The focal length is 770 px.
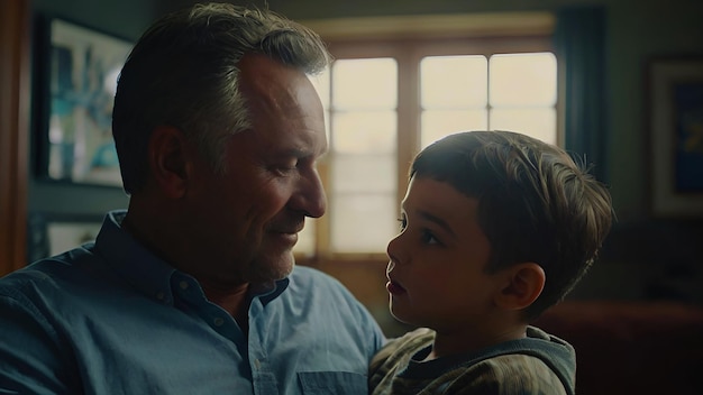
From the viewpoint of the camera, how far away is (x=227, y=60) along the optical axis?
1.32 metres

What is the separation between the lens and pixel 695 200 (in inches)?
183

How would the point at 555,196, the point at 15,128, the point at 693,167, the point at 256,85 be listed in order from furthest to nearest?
1. the point at 693,167
2. the point at 15,128
3. the point at 256,85
4. the point at 555,196

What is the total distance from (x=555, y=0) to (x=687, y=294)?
1.95m

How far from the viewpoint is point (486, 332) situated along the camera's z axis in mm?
1152

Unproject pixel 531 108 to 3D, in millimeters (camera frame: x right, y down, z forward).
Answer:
(1142, -566, 4906)

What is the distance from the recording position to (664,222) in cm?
467

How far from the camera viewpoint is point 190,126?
131 cm

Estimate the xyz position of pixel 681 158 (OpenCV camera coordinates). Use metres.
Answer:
(1.99, -0.23, 4.66)

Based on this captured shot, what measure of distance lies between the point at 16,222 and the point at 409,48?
8.93 ft

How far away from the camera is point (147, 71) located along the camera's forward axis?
131 centimetres

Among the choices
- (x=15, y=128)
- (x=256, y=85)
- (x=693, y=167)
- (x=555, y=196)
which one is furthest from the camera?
(x=693, y=167)

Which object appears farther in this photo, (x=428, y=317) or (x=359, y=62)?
(x=359, y=62)

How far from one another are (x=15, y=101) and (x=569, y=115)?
10.2ft

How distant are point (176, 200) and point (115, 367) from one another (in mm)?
336

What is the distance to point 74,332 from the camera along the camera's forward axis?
3.49 feet

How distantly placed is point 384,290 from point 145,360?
3.93 m

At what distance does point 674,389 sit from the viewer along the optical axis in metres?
2.02

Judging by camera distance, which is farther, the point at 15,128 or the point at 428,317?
the point at 15,128

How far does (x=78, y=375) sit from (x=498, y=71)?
427 cm

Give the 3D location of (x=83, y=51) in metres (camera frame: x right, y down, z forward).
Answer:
(-1.42, -0.78, 4.10)

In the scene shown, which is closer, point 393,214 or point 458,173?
point 458,173

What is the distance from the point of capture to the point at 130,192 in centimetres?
137
